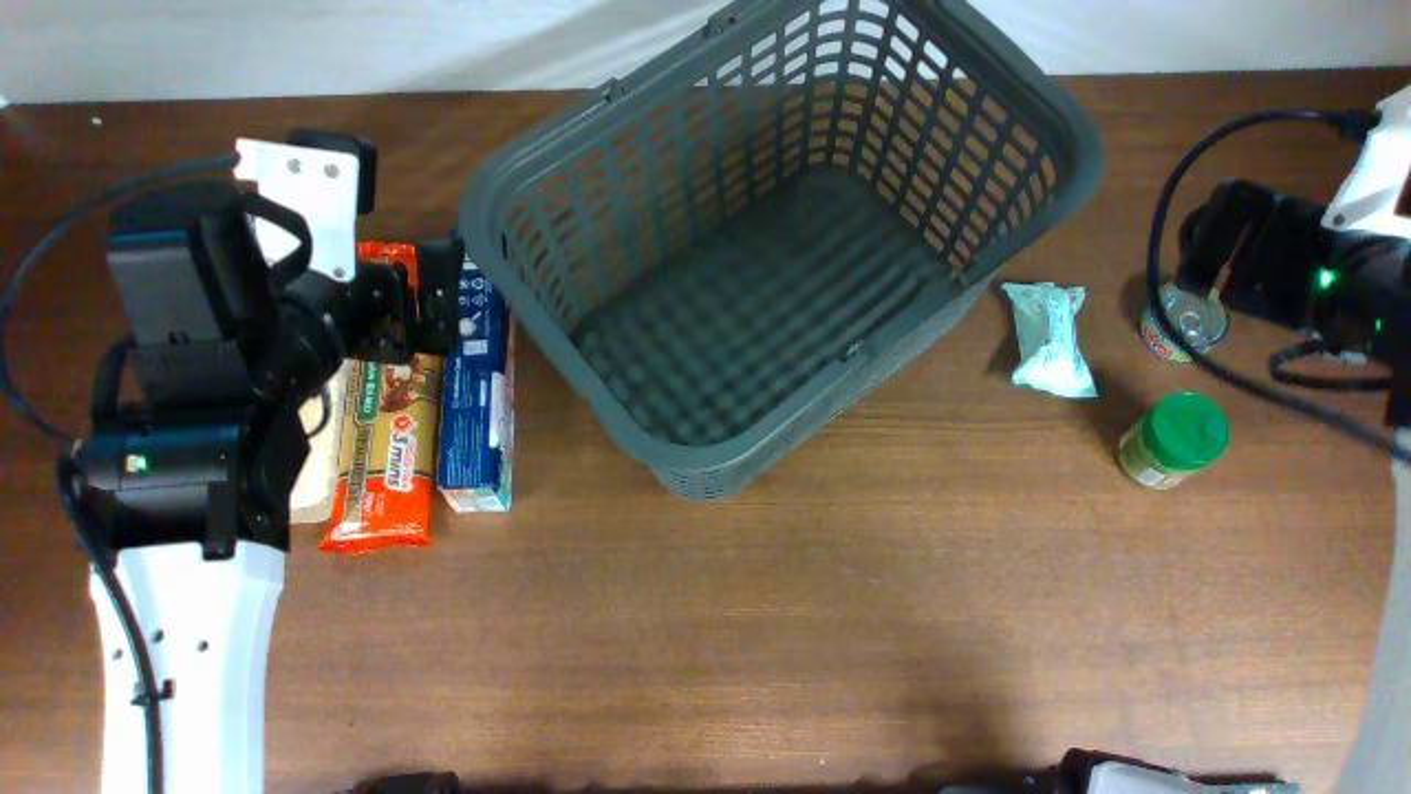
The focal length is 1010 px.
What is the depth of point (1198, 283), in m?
0.579
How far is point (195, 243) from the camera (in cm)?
44.0
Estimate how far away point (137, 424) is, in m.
0.432
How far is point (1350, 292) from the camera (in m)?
0.482
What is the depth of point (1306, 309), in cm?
52.5
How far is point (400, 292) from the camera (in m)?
0.570
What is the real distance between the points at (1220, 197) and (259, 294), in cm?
50.8
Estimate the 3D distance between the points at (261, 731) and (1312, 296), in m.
0.546
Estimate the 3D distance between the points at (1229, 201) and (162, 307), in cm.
54.6
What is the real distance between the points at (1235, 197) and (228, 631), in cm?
55.1
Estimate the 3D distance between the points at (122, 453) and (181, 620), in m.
0.077
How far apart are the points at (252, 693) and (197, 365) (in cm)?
14.9
